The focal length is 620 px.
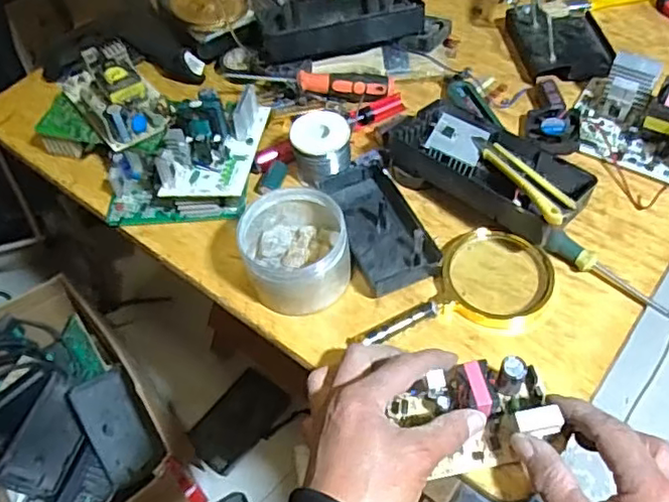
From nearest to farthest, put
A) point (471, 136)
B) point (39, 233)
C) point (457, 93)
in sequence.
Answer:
point (471, 136)
point (457, 93)
point (39, 233)

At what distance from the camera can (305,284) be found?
473mm

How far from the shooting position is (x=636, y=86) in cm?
55.7

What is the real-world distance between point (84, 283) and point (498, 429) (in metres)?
0.832

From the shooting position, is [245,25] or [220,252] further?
[245,25]

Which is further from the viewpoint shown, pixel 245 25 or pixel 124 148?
pixel 245 25

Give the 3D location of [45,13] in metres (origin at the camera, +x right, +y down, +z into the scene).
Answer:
(-0.590, -0.486, 1.313)

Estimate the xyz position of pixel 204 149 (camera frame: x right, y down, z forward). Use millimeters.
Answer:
(-115, -90, 558)

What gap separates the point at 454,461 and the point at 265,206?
0.236 metres

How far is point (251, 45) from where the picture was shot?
0.674m

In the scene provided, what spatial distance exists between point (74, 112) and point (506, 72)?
434 mm

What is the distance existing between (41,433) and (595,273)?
777 mm

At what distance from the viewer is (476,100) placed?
608 mm

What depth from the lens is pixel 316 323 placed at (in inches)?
19.44

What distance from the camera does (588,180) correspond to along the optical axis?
49.9cm

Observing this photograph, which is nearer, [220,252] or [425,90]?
[220,252]

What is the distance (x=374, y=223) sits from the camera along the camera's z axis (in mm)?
540

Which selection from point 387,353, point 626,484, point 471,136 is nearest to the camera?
point 626,484

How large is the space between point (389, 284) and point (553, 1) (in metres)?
0.423

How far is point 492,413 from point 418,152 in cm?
23.4

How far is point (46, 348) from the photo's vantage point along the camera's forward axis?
1.017m

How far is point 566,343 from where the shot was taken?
464 millimetres

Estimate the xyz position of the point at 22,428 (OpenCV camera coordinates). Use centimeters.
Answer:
(-43.0, 24.6, 88.8)
